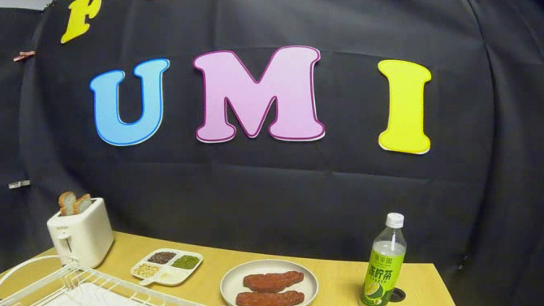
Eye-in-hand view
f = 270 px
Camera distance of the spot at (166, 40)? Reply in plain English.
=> It's roughly 72.5 cm from the lens.
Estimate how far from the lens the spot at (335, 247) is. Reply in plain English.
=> I'd estimate 68.0 cm.
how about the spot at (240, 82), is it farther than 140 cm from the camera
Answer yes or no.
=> No.
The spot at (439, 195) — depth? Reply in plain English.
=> Its depth is about 65.6 cm.
